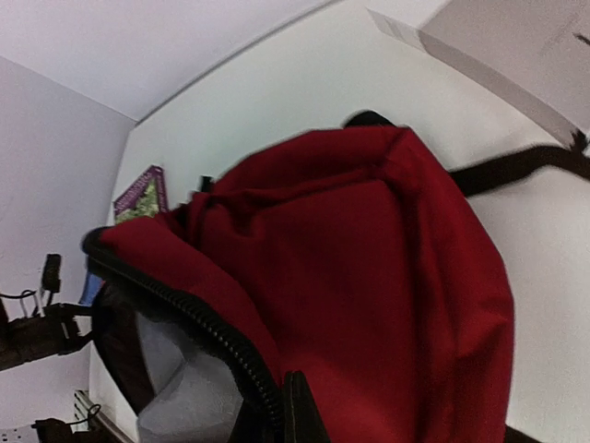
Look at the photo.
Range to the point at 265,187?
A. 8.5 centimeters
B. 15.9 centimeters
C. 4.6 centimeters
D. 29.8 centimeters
D
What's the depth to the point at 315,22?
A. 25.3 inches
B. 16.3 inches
B
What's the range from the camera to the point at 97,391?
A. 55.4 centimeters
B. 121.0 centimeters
A
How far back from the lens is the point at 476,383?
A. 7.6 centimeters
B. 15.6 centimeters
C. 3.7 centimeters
B
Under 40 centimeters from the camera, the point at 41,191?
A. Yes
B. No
B
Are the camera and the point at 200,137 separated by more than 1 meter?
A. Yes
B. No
B
